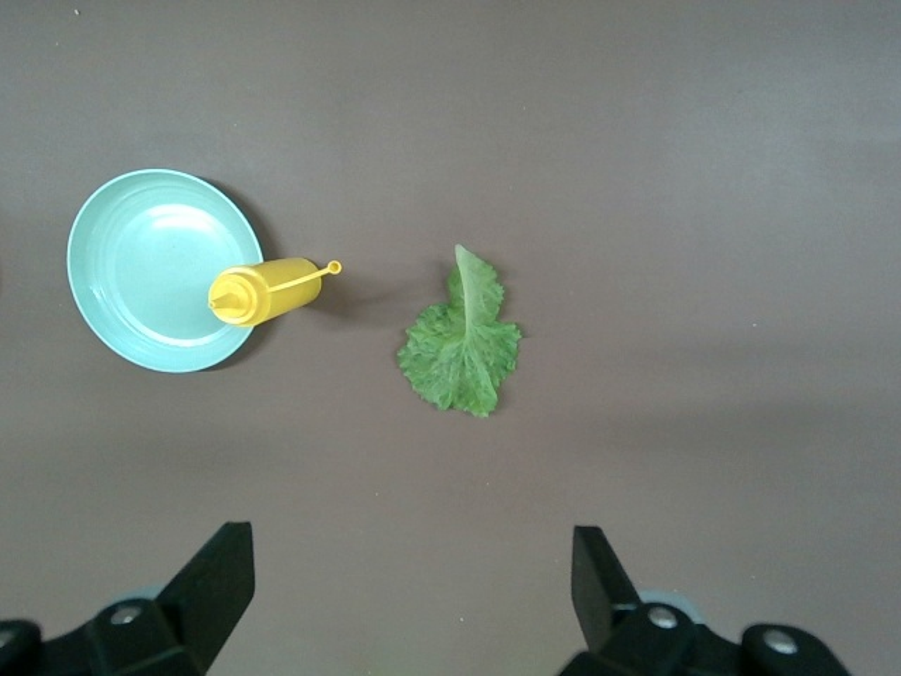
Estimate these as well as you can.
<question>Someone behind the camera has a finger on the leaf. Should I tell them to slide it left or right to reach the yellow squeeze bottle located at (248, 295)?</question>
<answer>Left</answer>
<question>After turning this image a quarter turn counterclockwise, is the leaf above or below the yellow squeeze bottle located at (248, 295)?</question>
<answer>Above</answer>
